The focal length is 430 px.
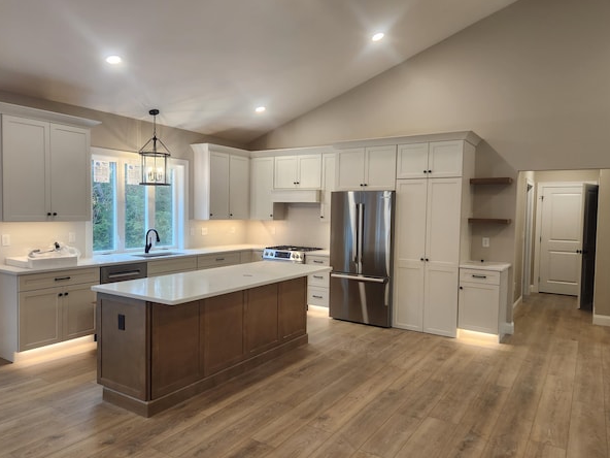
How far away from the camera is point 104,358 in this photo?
3245 mm

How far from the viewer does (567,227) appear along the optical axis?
7642 mm

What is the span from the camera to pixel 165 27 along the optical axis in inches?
149

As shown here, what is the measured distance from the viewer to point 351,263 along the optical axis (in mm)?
5553

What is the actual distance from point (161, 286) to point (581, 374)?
3.80m

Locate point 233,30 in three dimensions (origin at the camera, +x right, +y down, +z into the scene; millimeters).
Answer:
(-688, -1904, 4127)

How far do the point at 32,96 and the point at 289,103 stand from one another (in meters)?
3.18

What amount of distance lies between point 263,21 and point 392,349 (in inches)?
140

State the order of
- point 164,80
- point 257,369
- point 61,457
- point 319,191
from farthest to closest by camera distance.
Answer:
point 319,191
point 164,80
point 257,369
point 61,457

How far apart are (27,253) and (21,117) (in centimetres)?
136

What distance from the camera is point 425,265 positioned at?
518 cm

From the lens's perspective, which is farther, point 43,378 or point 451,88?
point 451,88

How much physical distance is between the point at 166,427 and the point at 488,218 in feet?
14.2

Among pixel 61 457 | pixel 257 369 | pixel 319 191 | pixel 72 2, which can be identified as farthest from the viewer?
pixel 319 191

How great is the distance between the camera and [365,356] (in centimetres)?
436

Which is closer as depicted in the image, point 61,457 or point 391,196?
point 61,457

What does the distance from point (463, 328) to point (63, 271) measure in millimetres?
4319

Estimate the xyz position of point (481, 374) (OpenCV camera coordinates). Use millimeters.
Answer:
(1599, 1320, 3936)

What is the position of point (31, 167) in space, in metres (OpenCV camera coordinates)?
(-2.63, -0.59, 4.12)

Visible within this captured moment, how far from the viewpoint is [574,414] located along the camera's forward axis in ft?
10.5

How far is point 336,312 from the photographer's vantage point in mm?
5718

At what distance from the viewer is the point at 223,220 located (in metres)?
6.66

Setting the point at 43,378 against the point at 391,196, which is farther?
the point at 391,196
